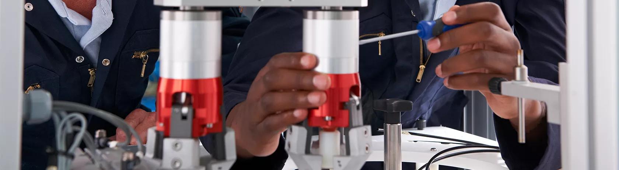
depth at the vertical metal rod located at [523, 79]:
0.86 meters
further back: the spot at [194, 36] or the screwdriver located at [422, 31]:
the screwdriver located at [422, 31]
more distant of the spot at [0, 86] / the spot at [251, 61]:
the spot at [251, 61]
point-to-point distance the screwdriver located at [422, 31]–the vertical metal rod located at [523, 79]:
0.13 meters
